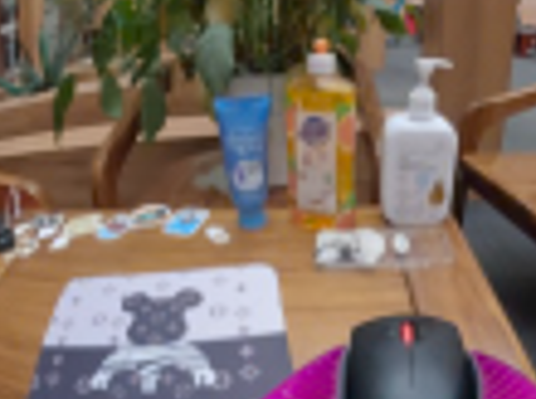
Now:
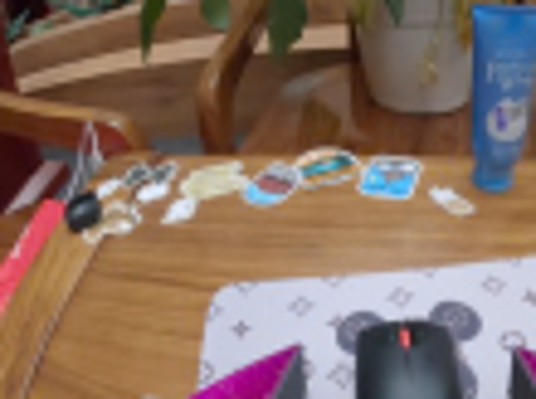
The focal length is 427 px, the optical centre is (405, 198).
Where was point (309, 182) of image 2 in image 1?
[136, 225]
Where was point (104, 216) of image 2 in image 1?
[16, 244]
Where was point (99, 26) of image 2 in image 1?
[28, 107]
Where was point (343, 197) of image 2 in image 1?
[152, 233]
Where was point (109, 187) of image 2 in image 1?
[22, 228]
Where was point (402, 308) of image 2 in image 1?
[160, 291]
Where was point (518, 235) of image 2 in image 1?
[252, 254]
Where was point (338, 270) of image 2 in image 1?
[134, 272]
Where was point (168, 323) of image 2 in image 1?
[41, 299]
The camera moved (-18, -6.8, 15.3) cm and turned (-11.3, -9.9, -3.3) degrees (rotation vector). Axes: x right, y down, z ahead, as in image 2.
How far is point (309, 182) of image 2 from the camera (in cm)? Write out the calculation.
Same point in image 1: (136, 225)
Lens distortion: too large to triangulate
Estimated depth ≈ 38.0 cm
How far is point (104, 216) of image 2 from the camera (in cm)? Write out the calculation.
Same point in image 1: (16, 244)
Lens distortion: too large to triangulate
Estimated depth ≈ 33.1 cm
